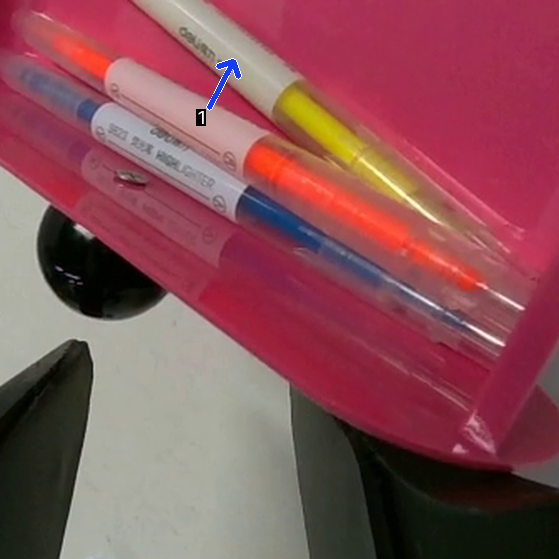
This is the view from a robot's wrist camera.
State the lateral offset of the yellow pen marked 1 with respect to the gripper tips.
Roughly 9 millimetres to the right for the yellow pen marked 1.

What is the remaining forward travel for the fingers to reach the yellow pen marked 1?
Roughly 32 millimetres.

